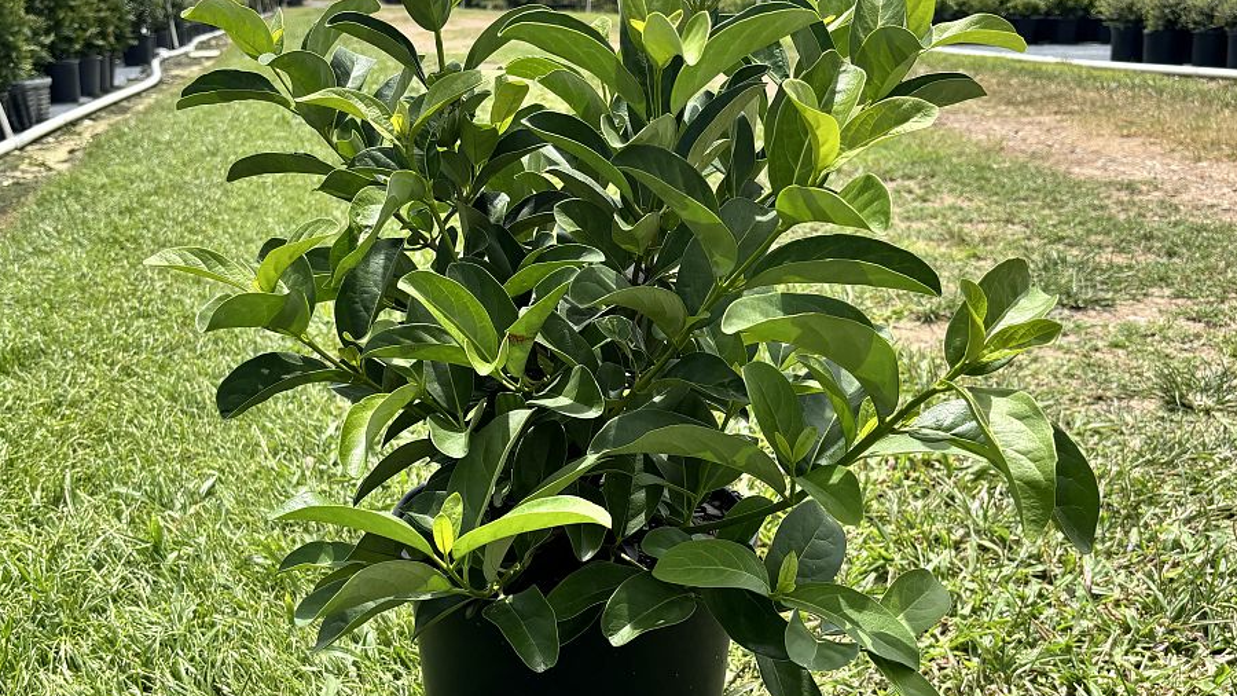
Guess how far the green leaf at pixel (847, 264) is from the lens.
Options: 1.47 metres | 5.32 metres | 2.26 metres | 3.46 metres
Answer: 1.47 metres
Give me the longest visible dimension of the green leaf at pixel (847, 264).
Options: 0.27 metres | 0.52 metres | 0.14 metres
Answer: 0.14 metres
